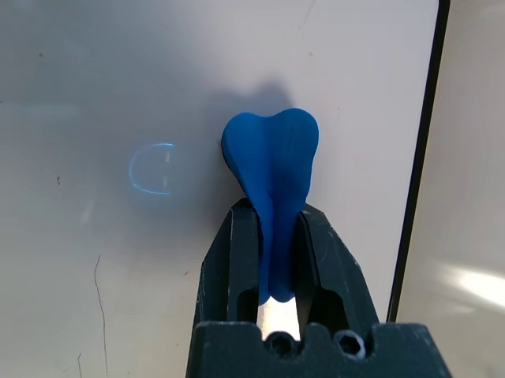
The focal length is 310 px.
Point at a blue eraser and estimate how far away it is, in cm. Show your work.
Location: (269, 151)
Opposite edges: (268, 117), (284, 302)
Size in pixels = sqrt((284 - 268)^2 + (302 - 117)^2) = 186 px
Physical size ≈ 7.0 cm
Distance = focal length * physical size / size in pixels = 310 * 7.0 / 186 = 11.7 cm
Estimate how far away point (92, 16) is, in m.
0.108
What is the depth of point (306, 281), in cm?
9.2
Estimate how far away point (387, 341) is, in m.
0.062
